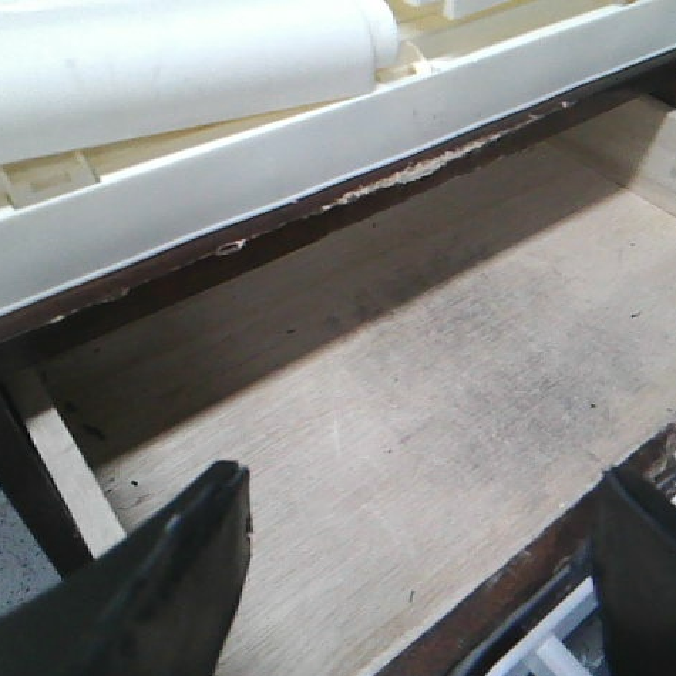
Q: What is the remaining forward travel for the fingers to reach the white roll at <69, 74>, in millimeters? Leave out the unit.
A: 82
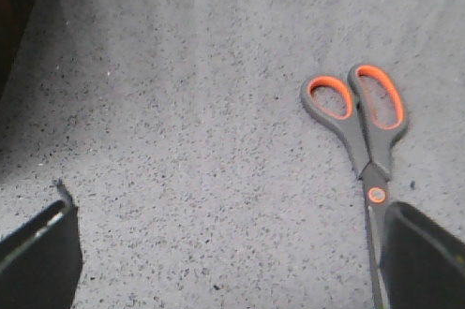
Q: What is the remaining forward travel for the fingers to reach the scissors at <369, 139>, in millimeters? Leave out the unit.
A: 201
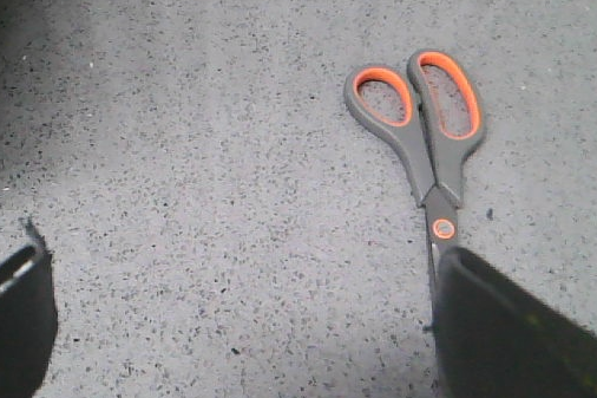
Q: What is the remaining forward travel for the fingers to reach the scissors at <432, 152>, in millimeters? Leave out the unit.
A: 193
